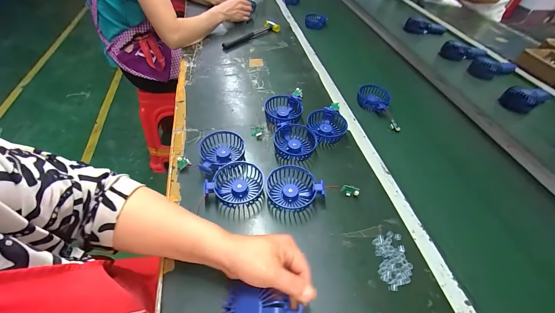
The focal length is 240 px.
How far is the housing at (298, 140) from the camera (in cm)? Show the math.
Opposite edges: (273, 142), (317, 142)
Physical span ≈ 9.5 cm
Span in the image = 317 − 273 = 44 px
Distance = focal length × physical span / span in the image = 240 × 9.5 / 44 = 51.8 cm
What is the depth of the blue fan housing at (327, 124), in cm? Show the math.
Opposite edges: (307, 126), (348, 126)
Physical span ≈ 9.4 cm
Span in the image = 348 − 307 = 41 px
Distance = focal length × physical span / span in the image = 240 × 9.4 / 41 = 55.0 cm
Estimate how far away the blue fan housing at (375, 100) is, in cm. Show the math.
Opposite edges: (356, 98), (391, 98)
Physical span ≈ 9.8 cm
Span in the image = 391 − 356 = 35 px
Distance = focal length × physical span / span in the image = 240 × 9.8 / 35 = 67.2 cm
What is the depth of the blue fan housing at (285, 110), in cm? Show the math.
Opposite edges: (264, 110), (302, 110)
Physical span ≈ 9.3 cm
Span in the image = 302 − 264 = 38 px
Distance = focal length × physical span / span in the image = 240 × 9.3 / 38 = 58.7 cm
